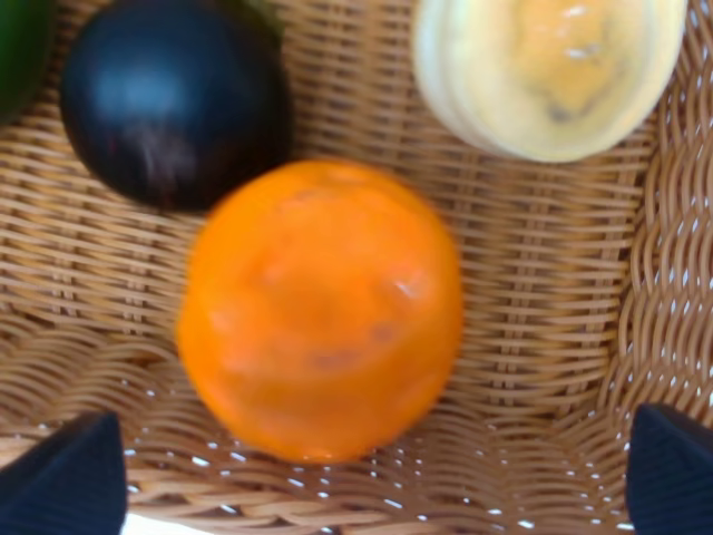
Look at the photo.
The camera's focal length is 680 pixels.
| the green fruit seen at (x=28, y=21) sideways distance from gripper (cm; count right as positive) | -9.7 |
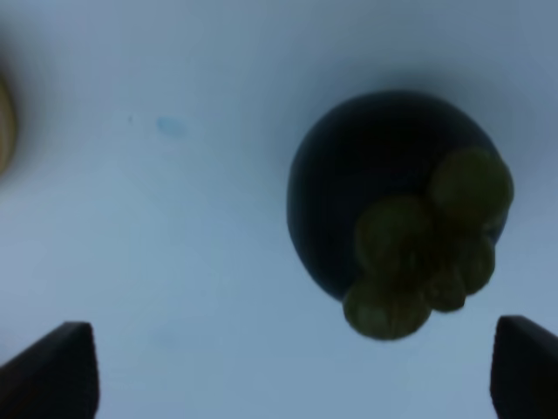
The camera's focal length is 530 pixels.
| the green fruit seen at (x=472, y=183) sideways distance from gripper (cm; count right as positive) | 5.0 |
